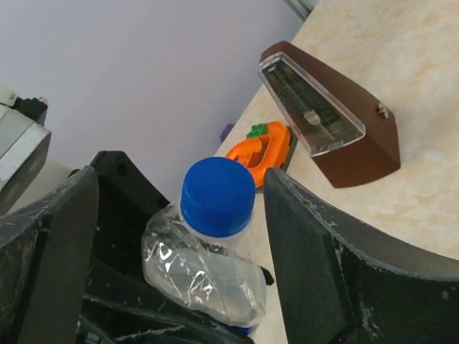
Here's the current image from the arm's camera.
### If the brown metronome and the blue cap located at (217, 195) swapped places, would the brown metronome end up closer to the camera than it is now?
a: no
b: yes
b

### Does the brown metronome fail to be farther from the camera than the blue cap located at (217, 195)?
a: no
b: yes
a

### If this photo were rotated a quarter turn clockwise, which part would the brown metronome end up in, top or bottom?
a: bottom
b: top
a

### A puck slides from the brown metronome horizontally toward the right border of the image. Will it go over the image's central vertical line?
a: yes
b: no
b

